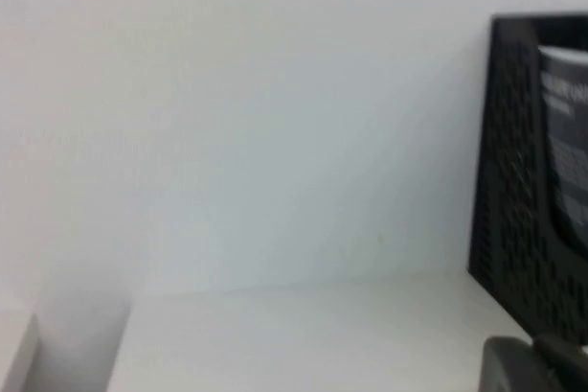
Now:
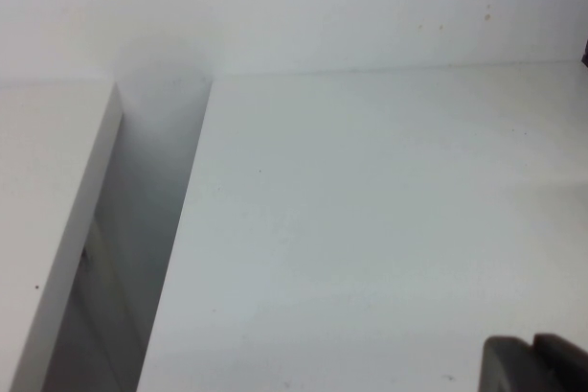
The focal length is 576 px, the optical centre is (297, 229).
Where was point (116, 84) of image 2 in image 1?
[34, 314]
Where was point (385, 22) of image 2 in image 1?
[292, 247]
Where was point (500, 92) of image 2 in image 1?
[399, 305]
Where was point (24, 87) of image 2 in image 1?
out of view
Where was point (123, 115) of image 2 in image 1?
[39, 343]
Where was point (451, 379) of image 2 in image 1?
out of view
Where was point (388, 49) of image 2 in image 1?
[297, 269]
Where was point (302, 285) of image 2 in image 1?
out of view
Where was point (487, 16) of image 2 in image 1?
[380, 239]
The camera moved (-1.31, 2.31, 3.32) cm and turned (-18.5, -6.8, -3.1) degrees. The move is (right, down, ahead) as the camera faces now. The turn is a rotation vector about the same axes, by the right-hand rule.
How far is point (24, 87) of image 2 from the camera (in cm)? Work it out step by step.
In image 1: out of view, so can't triangulate
Depth ≈ 61.0 cm
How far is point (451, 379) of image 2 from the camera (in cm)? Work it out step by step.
In image 1: out of view, so can't triangulate
Depth ≈ 30.7 cm
